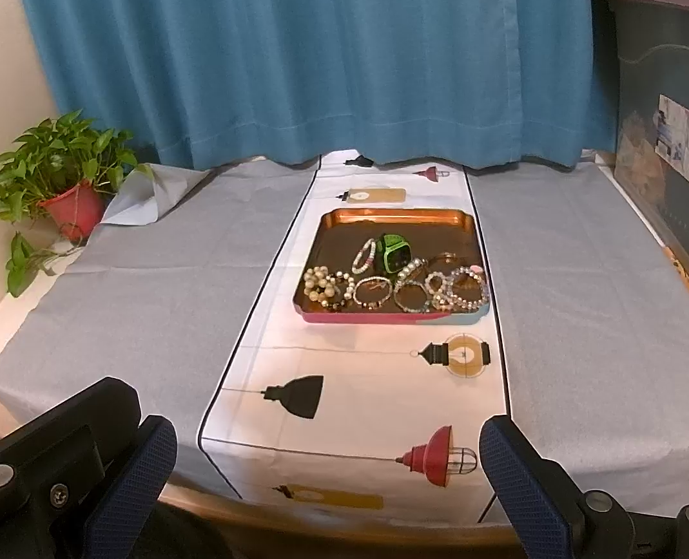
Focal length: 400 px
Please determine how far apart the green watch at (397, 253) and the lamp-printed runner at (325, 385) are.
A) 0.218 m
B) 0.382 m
A
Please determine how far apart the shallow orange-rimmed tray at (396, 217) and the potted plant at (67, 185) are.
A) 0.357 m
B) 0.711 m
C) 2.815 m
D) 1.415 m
B
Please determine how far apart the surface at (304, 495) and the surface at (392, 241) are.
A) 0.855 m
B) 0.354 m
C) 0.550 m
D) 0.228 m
B
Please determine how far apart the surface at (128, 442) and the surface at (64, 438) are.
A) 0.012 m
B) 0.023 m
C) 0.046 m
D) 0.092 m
B
